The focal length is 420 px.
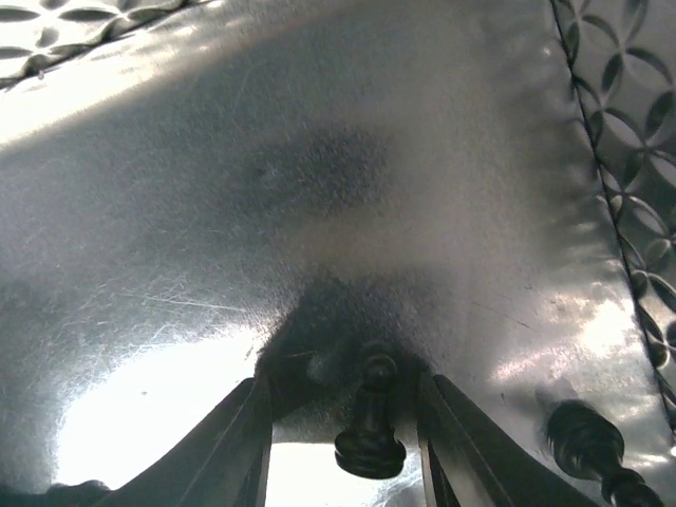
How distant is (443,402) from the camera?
0.247 ft

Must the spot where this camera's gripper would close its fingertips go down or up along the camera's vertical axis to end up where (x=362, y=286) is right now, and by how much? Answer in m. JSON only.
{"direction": "up", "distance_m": 0.026}

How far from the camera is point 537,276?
0.303 feet

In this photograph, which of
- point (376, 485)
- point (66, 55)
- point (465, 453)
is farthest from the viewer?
point (376, 485)

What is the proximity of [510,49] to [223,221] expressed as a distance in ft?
0.230

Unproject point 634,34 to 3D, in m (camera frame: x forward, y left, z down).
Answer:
(0.066, -0.048, -0.035)

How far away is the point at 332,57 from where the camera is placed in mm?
84

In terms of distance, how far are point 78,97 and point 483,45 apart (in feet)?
0.277

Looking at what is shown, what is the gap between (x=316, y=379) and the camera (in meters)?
0.097

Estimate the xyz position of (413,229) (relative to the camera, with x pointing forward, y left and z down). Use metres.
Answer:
(0.091, -0.017, -0.005)

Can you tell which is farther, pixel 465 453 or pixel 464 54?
pixel 464 54

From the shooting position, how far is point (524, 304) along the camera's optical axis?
0.307ft

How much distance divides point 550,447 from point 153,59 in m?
0.126

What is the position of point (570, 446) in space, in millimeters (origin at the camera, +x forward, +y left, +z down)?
(95, -55, 45)

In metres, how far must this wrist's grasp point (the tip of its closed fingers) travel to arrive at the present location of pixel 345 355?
0.010

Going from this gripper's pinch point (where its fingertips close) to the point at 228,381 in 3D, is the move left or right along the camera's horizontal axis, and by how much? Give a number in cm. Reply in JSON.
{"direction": "left", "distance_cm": 2.7}

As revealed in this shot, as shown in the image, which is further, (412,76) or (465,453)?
(412,76)

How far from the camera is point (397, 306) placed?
9.4cm

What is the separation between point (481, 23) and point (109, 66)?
0.076 m

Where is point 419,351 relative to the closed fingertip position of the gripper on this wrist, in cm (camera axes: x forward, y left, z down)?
(0.0, -1.7, -1.1)

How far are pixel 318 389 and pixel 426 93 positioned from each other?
2.76 inches

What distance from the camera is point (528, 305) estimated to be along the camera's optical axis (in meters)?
0.094

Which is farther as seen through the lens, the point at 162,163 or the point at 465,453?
the point at 162,163

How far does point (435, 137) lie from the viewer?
0.287ft

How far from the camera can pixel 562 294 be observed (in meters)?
0.093

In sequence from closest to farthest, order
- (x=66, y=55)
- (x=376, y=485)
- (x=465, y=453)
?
(x=465, y=453) < (x=66, y=55) < (x=376, y=485)

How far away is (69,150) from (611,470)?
0.133m
